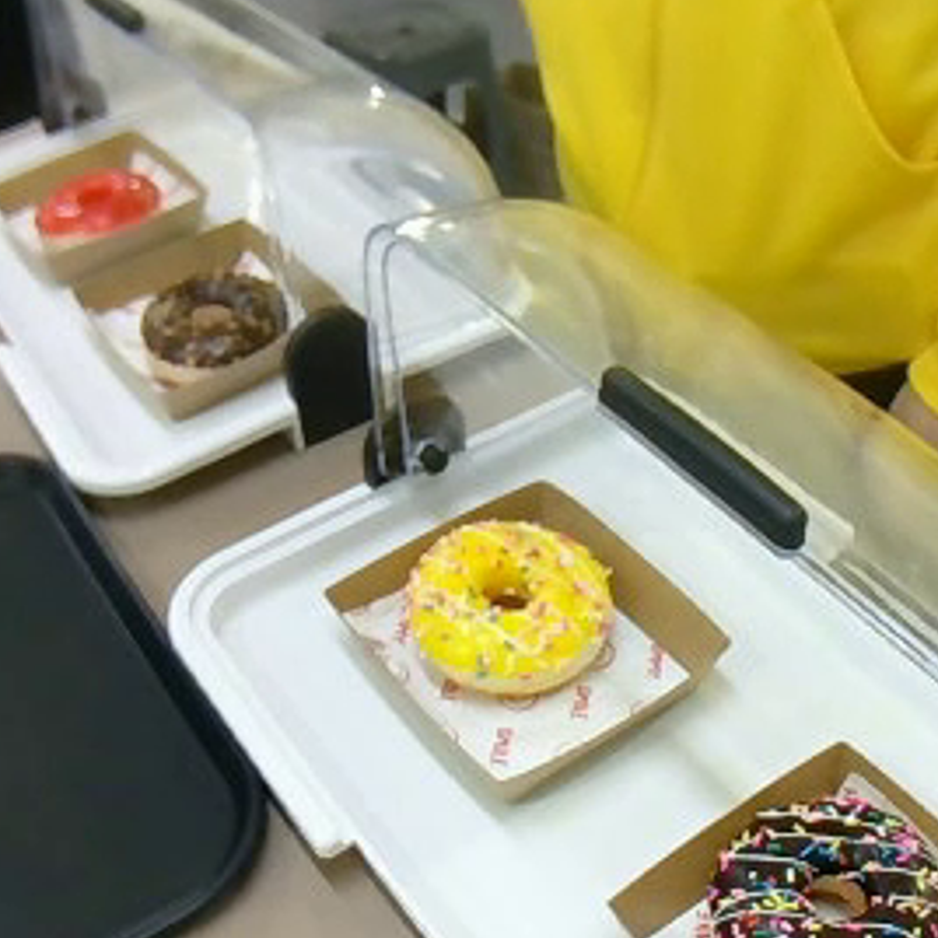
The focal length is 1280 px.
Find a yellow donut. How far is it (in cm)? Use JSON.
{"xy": [505, 596], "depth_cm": 60.1}
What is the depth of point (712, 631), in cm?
57.0
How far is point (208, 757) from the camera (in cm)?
58.3
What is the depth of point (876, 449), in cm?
44.9
